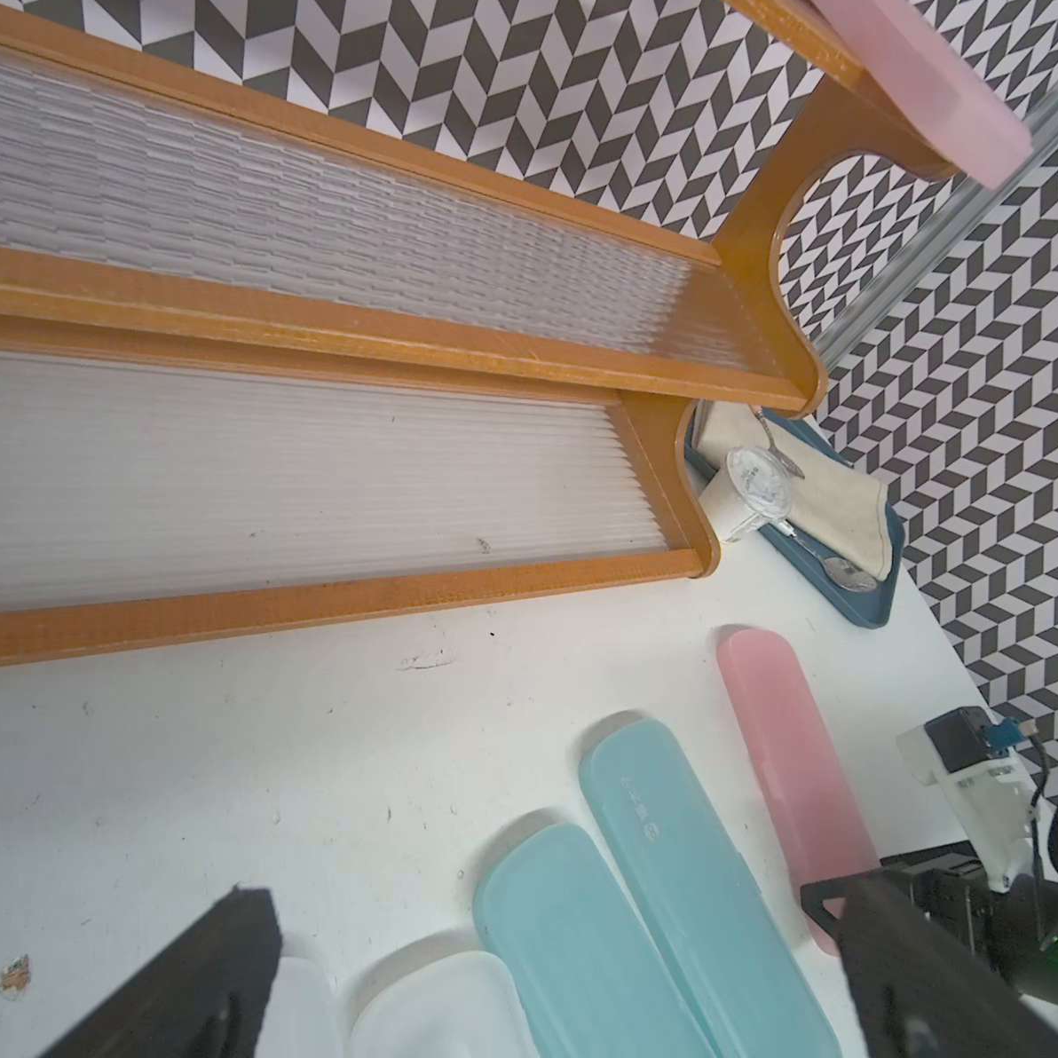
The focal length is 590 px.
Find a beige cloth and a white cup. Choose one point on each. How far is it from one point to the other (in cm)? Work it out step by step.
Beige cloth: pixel (836, 497), depth ≈ 65.2 cm
White cup: pixel (747, 497), depth ≈ 50.7 cm
Gap across the image ≈ 15.1 cm
Depth gap = 65.2 − 50.7 = 14.5 cm
Straight-line distance = √(gap across the image² + depth gap²) = √(15.1² + 14.5²) = 20.9 cm
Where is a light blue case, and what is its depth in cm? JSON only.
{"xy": [741, 982], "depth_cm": 33.4}
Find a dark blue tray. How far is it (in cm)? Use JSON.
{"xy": [865, 608], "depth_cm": 59.7}
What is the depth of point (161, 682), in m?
0.286
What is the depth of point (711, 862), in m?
0.363
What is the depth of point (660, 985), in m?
0.316
